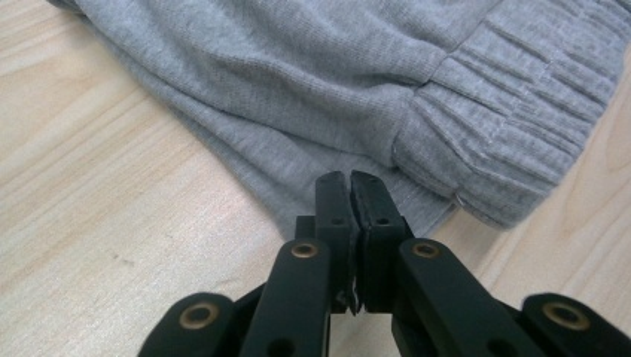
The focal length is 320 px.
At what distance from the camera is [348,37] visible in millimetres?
105

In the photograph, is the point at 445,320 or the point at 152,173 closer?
the point at 445,320

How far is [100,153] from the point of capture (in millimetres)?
114

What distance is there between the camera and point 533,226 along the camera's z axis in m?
0.127

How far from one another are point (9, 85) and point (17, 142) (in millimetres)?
24

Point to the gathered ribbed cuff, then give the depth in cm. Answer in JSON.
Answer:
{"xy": [514, 112], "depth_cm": 9.9}

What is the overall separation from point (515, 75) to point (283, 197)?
0.082 metres

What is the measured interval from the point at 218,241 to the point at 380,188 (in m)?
0.058

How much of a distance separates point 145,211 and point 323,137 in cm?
6.6

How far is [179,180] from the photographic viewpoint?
4.51 inches

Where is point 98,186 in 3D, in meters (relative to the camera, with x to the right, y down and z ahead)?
(-0.075, 0.003, 0.110)

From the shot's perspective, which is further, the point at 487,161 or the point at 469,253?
the point at 469,253

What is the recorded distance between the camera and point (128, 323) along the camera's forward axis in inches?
3.85

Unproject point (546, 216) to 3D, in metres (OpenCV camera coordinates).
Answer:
(0.093, 0.015, 0.130)

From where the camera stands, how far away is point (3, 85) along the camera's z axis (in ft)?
0.387

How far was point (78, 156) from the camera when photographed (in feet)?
0.370

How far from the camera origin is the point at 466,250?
0.120 meters
